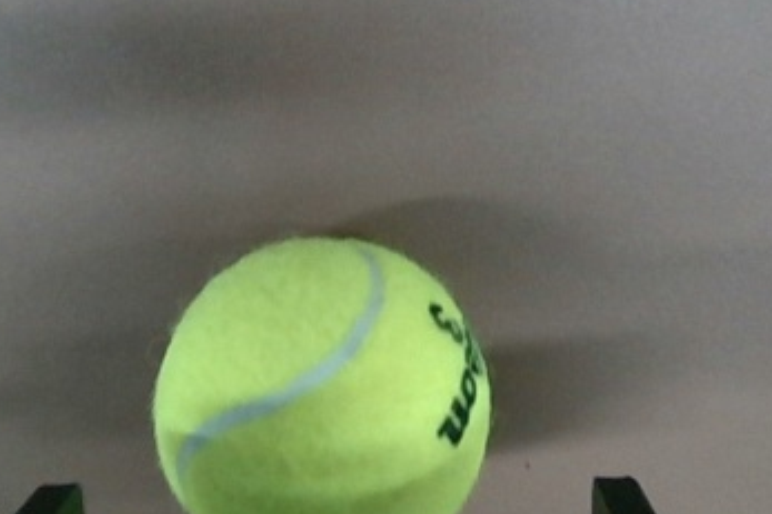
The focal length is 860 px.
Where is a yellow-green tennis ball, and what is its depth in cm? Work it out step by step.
Pixel: (319, 388)
Edge pixels: (154, 412), (488, 412)
Apparent size = 488 - 154 = 334 px
Physical size ≈ 6.0 cm
Distance = focal length · physical size / apparent size = 860 · 6.0 / 334 = 15.4 cm
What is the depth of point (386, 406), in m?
0.143
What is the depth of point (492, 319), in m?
0.199
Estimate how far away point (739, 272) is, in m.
0.195
